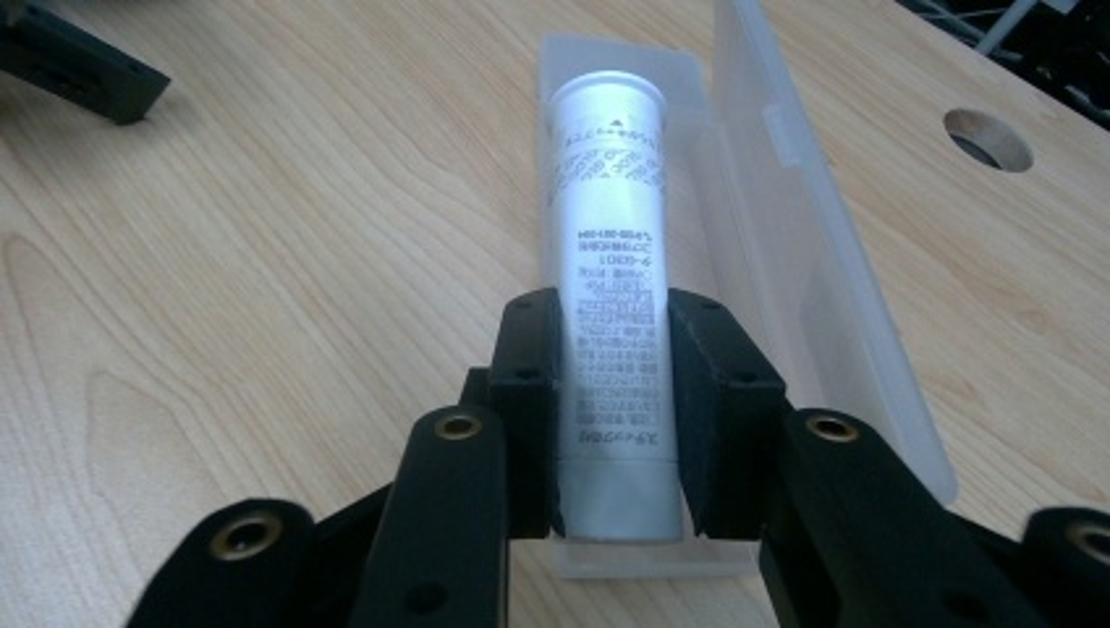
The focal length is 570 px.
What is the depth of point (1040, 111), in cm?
33.6
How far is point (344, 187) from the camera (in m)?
0.208
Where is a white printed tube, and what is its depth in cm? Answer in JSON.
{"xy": [606, 184], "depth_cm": 10.7}
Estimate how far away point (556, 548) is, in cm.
15.4
